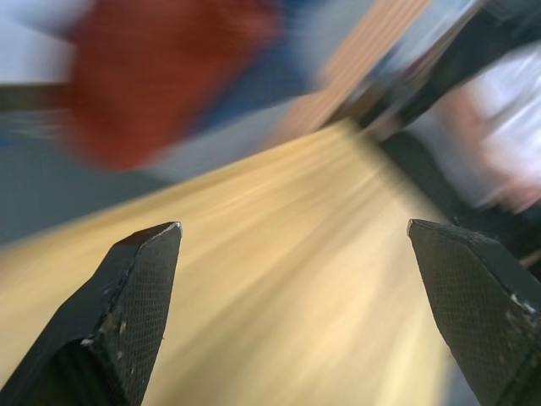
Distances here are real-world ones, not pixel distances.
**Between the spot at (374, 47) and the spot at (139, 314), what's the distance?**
Taking depth into account, the spot at (374, 47) and the spot at (139, 314) are 0.394m apart.

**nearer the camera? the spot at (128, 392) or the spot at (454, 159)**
When the spot at (128, 392) and the spot at (454, 159) are compared by distance to the camera, the closer is the spot at (128, 392).

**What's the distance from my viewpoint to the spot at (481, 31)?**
The distance from the camera to the spot at (481, 31) is 0.869m.

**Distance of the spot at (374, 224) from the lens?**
The camera is separated from the spot at (374, 224) by 0.379m.

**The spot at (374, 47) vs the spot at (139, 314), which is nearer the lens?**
Checking the spot at (374, 47) against the spot at (139, 314), the one with less depth is the spot at (139, 314).

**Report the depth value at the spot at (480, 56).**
The distance between the lens and the spot at (480, 56) is 0.873m.

